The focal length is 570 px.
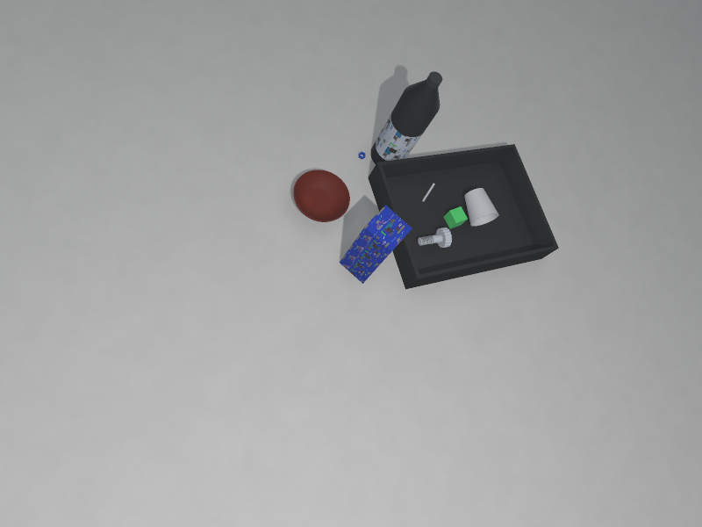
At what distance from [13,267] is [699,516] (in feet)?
5.284

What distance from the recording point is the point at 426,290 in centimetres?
135.5

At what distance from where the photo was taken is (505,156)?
1529mm

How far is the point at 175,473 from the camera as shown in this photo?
106.9 centimetres

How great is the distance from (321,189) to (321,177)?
0.027 metres

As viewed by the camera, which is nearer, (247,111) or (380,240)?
(380,240)

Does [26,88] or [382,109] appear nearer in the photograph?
[26,88]

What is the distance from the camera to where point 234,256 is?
4.112ft

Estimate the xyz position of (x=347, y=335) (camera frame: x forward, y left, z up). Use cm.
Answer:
(125.9, 0.9, -16.0)

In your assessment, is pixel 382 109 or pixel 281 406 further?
pixel 382 109

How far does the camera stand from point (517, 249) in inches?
57.74

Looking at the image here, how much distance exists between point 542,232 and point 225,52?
36.40 inches

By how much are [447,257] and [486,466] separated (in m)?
0.487

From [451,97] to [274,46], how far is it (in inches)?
19.84

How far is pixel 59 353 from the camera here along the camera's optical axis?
108.8cm

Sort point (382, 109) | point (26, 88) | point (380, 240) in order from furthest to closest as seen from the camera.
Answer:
point (382, 109), point (26, 88), point (380, 240)

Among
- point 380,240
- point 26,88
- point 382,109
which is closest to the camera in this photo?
point 380,240

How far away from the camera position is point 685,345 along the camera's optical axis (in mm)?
1508

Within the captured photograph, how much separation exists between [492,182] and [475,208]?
158 mm

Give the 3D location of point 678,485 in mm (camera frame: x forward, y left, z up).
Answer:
(1353, -779, -526)

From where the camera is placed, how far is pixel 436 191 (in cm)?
146.1

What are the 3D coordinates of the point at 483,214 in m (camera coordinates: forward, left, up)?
(1.393, -0.325, 0.119)

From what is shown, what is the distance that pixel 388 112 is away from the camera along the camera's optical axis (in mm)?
1514
